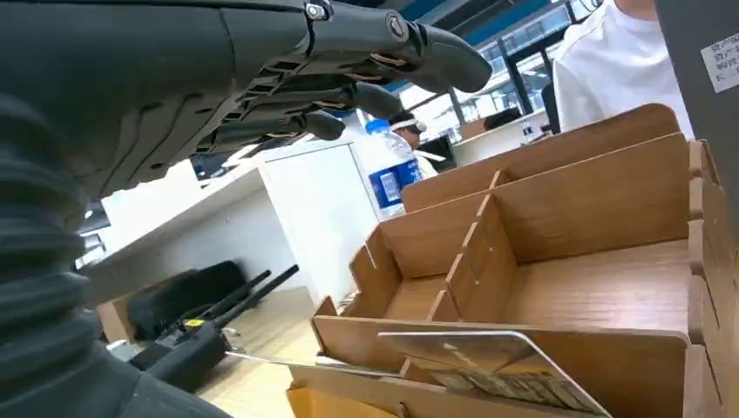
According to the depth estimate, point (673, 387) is 4 in from the camera.
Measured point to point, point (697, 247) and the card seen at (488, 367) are 3 in apart.
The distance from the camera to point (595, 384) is 5 in.
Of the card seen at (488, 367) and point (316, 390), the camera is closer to the card seen at (488, 367).
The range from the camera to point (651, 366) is 4 in.
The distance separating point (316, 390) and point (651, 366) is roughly 6 in.
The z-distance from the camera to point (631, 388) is 4 in.
